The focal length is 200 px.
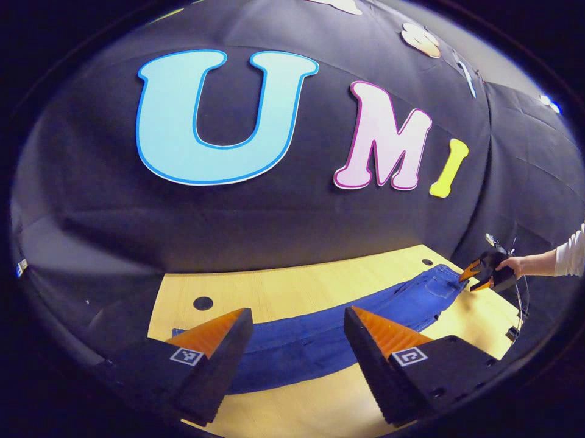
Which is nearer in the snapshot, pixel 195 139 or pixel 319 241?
pixel 195 139

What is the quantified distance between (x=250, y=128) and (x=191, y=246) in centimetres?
32.1

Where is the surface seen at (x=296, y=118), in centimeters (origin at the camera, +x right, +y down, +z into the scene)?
(0.5, -20.4, 30.7)

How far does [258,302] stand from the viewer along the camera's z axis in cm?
43.8

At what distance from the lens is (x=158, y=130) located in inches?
9.70

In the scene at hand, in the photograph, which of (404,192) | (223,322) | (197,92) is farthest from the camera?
(404,192)

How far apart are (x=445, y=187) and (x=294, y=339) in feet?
2.385

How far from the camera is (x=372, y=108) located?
0.320 meters

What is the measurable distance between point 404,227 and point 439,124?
16.42 inches

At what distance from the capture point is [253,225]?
426mm

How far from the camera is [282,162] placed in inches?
13.82

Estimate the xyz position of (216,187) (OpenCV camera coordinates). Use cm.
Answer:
(-14.4, -6.9, 34.6)

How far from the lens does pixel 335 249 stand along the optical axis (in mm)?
549

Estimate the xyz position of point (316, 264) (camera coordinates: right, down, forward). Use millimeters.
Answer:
(73, 158, 578)

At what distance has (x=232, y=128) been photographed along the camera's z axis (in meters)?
0.288

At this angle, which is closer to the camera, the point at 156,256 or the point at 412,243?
the point at 156,256

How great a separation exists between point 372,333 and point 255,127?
0.347 meters

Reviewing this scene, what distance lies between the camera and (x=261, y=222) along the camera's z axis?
1.405 ft

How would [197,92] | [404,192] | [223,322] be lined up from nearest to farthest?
[223,322]
[197,92]
[404,192]

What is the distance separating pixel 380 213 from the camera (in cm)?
51.6

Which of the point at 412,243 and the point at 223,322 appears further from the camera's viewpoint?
the point at 412,243

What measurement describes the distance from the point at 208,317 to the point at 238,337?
1.135 feet

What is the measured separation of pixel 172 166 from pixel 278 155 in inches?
7.81
